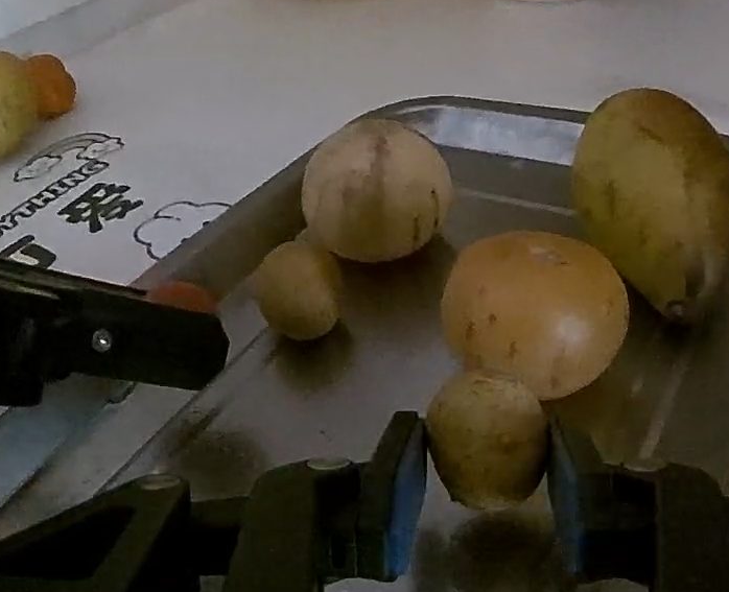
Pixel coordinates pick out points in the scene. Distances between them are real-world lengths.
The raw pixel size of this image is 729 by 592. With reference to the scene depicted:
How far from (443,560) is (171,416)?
3.63 inches

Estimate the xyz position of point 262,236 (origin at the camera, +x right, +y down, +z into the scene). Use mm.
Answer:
(-36, -21, 275)

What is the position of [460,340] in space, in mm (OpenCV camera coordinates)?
(23, 11, 190)

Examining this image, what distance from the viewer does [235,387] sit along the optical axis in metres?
0.226

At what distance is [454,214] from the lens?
0.279 meters

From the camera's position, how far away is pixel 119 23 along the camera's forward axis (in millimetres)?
520

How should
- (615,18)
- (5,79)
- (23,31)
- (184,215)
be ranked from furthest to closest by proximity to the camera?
(23,31) > (615,18) > (5,79) > (184,215)

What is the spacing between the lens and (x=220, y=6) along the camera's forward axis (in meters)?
0.528

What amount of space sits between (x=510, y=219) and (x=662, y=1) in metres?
0.265

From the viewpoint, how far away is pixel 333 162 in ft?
0.818

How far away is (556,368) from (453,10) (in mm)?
337

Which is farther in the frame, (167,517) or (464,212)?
(464,212)

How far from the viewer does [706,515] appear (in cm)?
8.1

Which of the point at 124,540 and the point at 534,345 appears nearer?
the point at 124,540

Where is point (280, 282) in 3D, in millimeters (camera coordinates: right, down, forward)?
(-25, -4, 228)

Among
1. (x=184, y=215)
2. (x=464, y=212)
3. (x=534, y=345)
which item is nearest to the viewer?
(x=534, y=345)

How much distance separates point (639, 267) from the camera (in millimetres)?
209

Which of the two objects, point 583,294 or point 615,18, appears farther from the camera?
point 615,18

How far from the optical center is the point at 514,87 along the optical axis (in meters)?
0.363

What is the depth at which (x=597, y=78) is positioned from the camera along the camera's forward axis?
0.360 metres

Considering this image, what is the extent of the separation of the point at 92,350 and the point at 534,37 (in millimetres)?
352

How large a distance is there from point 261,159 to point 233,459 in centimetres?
16.9

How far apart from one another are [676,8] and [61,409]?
407 millimetres
